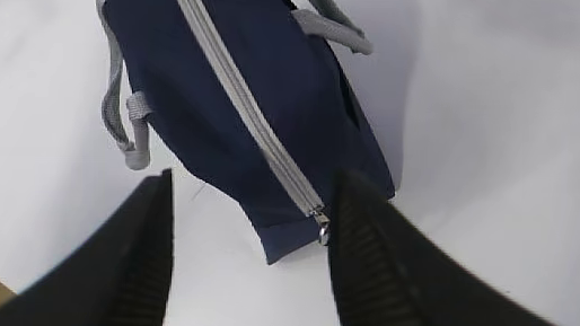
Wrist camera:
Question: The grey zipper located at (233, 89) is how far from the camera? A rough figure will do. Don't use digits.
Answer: Thirty-five centimetres

